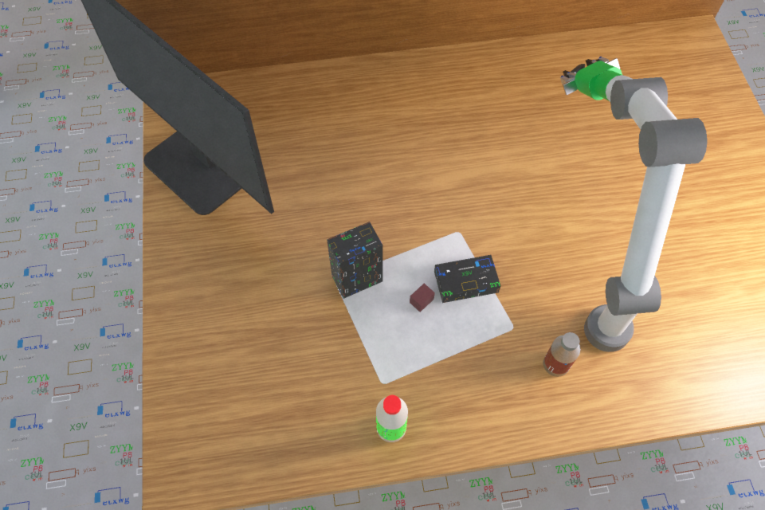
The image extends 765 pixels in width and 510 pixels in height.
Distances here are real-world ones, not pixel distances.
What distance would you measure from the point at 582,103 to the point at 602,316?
0.577m

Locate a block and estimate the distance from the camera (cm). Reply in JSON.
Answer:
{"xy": [421, 297], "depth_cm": 141.1}

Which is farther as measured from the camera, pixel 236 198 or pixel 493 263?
pixel 236 198

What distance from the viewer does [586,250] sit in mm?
1499

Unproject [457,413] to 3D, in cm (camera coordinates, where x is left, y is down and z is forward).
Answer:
(-13.9, 29.2, 133.6)

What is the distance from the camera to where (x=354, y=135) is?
64.54 inches

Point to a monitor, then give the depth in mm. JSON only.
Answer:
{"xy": [186, 112], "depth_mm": 1392}

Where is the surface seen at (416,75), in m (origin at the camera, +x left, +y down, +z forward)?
(-0.081, -0.428, 1.725)

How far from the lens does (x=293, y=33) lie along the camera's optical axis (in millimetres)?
1662

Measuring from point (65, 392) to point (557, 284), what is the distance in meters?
1.482

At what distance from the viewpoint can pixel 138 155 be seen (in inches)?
99.39

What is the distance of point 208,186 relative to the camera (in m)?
1.563

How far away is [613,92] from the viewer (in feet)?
4.105

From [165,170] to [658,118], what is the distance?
3.340 ft

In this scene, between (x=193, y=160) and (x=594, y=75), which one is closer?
(x=594, y=75)

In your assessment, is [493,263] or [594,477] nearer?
[493,263]

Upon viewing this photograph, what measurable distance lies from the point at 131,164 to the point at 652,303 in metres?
1.881

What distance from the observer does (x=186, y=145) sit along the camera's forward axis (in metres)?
1.614

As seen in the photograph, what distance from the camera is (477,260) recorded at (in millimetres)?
1449
